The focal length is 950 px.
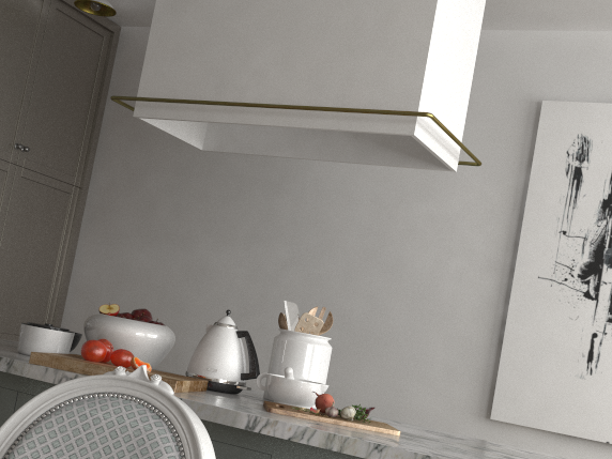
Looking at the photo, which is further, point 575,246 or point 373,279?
point 373,279

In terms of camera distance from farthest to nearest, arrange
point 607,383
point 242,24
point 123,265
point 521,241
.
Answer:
1. point 123,265
2. point 521,241
3. point 607,383
4. point 242,24

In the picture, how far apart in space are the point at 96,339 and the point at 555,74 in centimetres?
238

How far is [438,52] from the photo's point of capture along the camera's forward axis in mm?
2577

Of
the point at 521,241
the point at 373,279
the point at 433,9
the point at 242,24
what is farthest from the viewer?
the point at 373,279

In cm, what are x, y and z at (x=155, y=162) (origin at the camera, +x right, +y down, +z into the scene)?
(-76, -34, 476)

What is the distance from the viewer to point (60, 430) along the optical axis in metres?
1.19

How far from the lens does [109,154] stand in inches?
192

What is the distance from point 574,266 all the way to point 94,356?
2091 mm

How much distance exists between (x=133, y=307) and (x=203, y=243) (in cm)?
49

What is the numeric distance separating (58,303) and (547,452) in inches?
98.5

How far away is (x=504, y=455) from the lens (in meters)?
2.32

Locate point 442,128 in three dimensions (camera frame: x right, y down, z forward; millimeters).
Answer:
(356, -262, 2512)

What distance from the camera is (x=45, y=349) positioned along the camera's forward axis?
2684mm

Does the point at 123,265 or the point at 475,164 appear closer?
the point at 475,164

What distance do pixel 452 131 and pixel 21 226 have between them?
2533mm

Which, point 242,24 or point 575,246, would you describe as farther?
point 575,246

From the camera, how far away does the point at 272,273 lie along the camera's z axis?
4368 millimetres

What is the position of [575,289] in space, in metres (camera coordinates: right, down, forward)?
(1.05, 0.24, 3.76)

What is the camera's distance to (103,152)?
491 cm

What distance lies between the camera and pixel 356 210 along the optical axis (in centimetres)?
425

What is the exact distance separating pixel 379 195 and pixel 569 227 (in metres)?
0.84

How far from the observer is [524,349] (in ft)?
12.4
